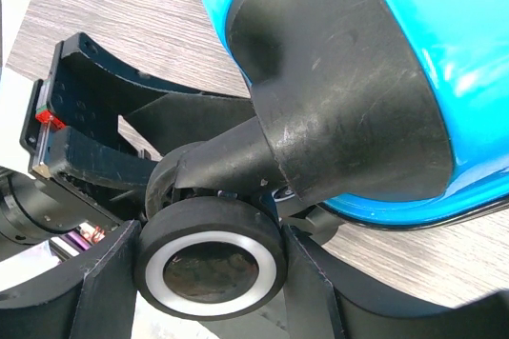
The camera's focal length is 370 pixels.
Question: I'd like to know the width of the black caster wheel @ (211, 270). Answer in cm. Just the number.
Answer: 5.0

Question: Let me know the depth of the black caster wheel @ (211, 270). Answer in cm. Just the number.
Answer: 12.9

